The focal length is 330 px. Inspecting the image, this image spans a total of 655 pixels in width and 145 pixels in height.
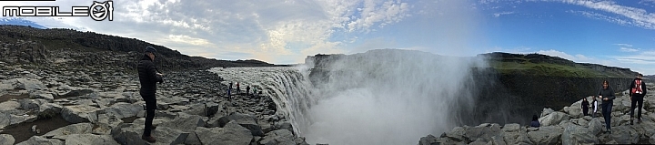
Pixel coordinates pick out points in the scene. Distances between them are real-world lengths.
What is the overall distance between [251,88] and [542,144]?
19304mm

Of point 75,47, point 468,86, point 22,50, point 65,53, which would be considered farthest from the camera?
point 468,86

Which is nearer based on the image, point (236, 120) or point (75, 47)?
point (236, 120)

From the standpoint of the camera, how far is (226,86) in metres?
27.4

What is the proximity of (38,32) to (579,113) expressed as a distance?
8570 cm

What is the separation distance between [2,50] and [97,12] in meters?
20.3

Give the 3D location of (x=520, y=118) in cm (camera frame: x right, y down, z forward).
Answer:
(4007, 943, 6769)

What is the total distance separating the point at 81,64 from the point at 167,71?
11439 millimetres

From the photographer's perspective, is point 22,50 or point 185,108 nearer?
point 185,108

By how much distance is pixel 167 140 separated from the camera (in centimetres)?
841

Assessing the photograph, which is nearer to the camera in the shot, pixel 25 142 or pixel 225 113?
pixel 25 142

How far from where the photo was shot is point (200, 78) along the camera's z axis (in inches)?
1382

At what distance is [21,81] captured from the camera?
1655cm

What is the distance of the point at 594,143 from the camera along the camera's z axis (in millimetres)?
11211

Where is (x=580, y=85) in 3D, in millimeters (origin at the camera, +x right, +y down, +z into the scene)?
(60082, 3020, 77438)

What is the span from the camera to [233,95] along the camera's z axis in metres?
20.8

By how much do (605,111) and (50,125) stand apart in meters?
18.9

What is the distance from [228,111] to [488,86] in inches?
2744

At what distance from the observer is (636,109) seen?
18.0 m

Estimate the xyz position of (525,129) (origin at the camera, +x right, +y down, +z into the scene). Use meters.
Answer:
(9.73, 2.77, 16.06)

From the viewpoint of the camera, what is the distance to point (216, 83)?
2948 cm

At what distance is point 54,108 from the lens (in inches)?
400

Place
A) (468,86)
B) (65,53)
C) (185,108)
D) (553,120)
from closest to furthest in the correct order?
(185,108) → (553,120) → (65,53) → (468,86)
